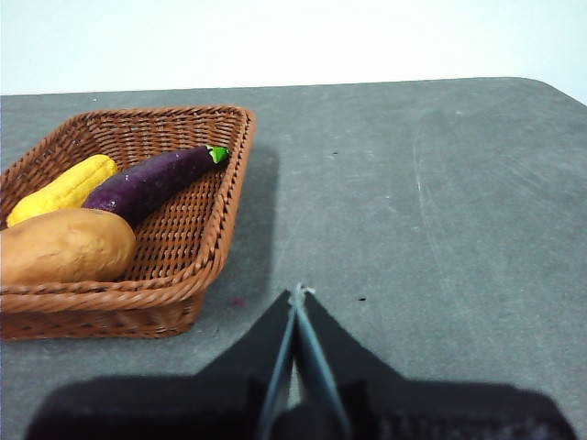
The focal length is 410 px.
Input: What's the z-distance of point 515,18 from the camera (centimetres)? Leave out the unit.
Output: 66.4
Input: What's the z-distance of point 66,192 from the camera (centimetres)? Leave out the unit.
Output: 32.1
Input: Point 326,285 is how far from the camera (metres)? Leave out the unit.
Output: 0.307
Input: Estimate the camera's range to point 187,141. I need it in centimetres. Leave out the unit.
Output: 44.8
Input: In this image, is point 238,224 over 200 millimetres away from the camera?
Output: yes
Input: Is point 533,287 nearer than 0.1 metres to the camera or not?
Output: no
